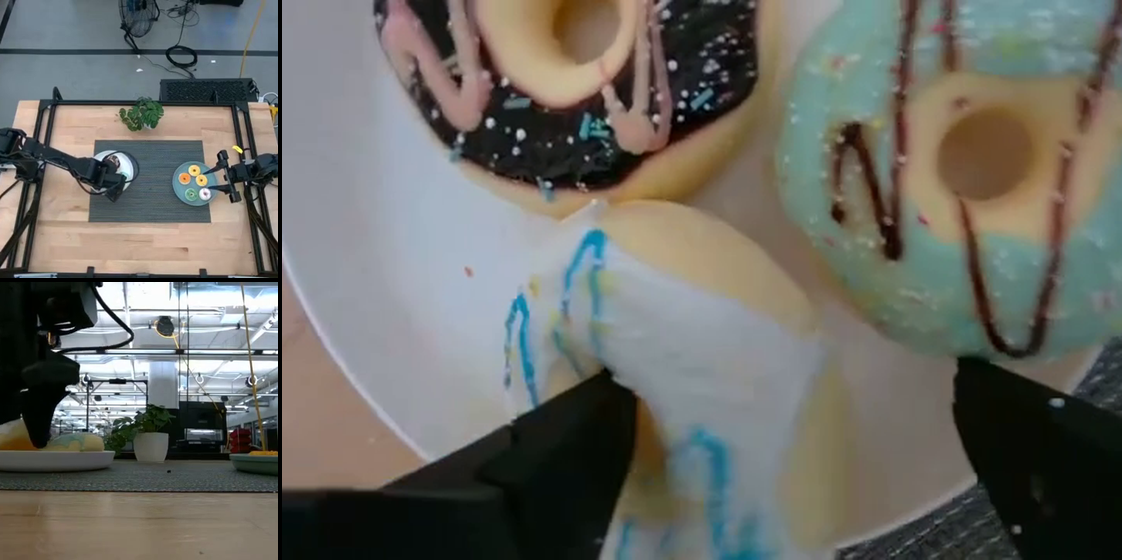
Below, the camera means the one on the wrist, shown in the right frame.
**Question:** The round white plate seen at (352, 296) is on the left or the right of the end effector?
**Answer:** left

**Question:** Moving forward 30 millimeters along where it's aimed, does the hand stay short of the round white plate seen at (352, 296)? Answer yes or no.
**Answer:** no

